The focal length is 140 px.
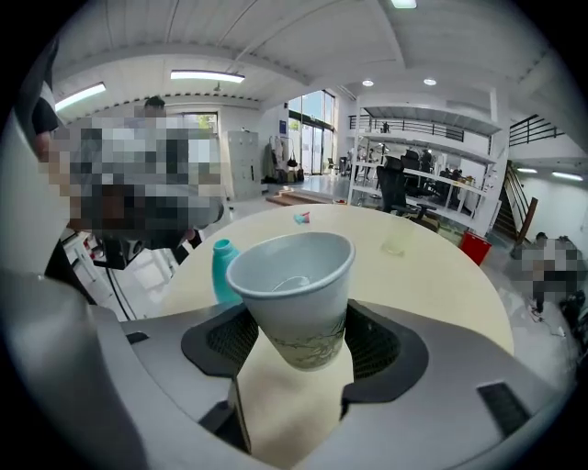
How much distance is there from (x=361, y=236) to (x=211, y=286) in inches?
18.49

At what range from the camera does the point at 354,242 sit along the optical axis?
430 millimetres

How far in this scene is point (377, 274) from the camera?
0.996ft

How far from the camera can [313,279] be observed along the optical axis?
0.327 feet

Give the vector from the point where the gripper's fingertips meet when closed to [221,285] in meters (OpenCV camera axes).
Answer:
(-0.099, 0.017, 0.059)

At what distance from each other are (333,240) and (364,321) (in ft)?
0.18

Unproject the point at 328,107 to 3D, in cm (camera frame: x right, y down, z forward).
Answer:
(123.8, -566.9, 487.1)

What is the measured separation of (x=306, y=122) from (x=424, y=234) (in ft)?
19.59

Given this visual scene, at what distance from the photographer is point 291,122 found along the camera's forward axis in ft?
13.79

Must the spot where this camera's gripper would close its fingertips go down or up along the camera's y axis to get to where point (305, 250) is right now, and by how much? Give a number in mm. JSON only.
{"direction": "up", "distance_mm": 41}

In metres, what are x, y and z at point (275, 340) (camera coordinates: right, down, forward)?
(-0.015, 0.063, 0.070)

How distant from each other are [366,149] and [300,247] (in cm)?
226.1

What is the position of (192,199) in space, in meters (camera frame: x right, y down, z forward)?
(-0.102, -0.032, 0.109)

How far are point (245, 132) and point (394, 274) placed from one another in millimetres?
4111

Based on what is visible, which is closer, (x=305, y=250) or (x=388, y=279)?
(x=305, y=250)

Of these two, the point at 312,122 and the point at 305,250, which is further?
the point at 312,122

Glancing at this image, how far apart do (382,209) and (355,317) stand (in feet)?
5.07

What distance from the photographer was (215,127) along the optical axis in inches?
111.26

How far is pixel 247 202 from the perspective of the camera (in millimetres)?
3538

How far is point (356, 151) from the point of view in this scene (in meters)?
1.70

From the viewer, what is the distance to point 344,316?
3.00 inches

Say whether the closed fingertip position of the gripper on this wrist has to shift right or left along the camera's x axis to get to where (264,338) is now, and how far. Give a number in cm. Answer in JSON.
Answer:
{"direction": "left", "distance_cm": 5.0}

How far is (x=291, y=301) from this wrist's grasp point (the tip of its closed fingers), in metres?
0.06

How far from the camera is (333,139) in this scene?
5.65 metres

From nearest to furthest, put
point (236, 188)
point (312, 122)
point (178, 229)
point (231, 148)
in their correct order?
point (178, 229) < point (231, 148) < point (236, 188) < point (312, 122)

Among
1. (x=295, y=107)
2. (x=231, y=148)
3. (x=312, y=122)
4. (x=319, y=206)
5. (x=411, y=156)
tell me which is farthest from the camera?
(x=312, y=122)
